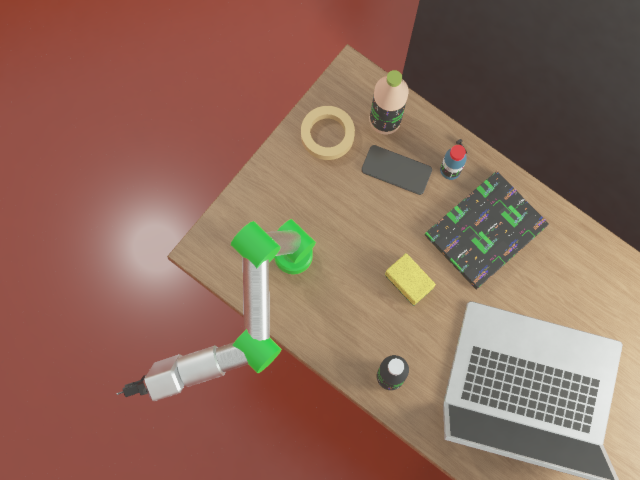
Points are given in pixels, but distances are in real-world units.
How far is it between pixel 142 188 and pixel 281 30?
0.67 m

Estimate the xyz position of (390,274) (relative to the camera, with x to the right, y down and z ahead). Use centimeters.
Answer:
(14.4, 7.0, 222.1)

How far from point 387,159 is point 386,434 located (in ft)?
3.51

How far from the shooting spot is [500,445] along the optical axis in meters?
2.00

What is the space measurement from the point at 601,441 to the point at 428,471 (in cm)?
98.4

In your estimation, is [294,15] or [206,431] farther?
[294,15]

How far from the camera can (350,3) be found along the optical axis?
3481 millimetres

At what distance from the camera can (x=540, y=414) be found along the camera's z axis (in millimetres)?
2174

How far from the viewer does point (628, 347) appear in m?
2.23

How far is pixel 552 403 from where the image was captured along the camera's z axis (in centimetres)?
218.1

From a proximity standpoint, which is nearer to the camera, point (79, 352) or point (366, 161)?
point (366, 161)

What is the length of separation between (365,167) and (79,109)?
1359 mm

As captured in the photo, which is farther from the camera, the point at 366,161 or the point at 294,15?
the point at 294,15

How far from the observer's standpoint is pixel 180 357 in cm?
197.2

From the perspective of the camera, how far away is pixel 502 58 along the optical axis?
274.8 cm

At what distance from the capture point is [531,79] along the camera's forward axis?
2.74 m

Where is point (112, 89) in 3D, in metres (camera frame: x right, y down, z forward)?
(-0.643, -0.466, 3.378)
